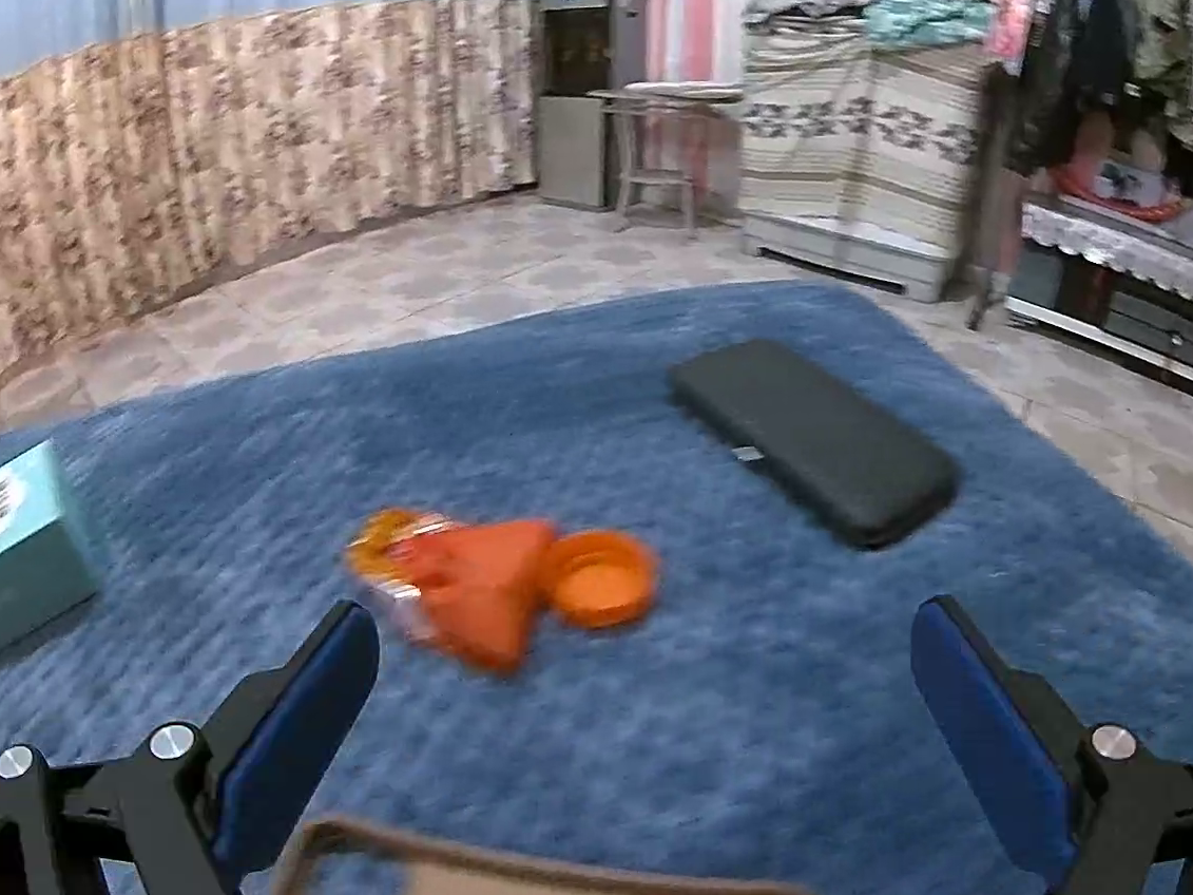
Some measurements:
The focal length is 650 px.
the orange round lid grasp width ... 0.043 m
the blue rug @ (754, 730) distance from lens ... 0.195 m
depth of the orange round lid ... 0.249 m
